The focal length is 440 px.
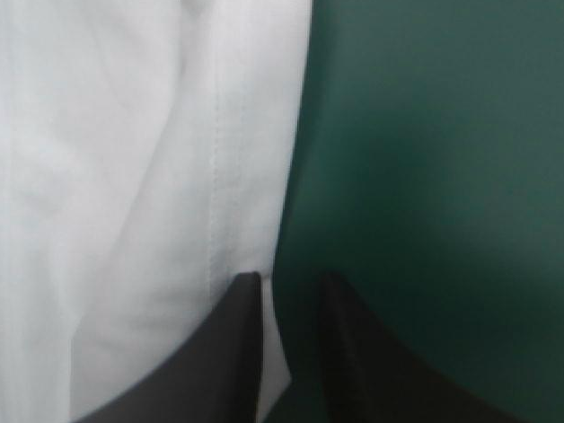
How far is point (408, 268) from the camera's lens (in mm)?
120

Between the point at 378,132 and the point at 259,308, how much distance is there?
0.055 metres

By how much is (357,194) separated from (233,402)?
6.4cm

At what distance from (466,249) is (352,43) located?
0.061 m

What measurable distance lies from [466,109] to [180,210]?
0.249 ft

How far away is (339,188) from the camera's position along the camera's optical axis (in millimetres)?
120

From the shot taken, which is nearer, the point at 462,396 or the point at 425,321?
the point at 462,396

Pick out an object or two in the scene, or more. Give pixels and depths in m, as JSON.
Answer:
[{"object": "T-shirt", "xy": [113, 174], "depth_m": 0.128}]

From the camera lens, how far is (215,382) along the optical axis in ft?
0.236

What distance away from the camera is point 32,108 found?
0.423ft

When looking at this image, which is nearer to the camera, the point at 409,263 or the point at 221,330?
the point at 221,330

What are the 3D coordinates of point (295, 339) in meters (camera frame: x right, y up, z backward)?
(0.004, -0.036, -0.128)

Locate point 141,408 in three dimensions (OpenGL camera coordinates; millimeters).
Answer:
(-20, -28, -64)

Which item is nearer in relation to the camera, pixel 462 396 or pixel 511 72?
pixel 462 396

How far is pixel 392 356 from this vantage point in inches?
3.16

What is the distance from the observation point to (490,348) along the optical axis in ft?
0.385

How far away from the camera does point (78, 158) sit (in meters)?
0.130

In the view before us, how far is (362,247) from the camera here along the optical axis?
12.1 centimetres
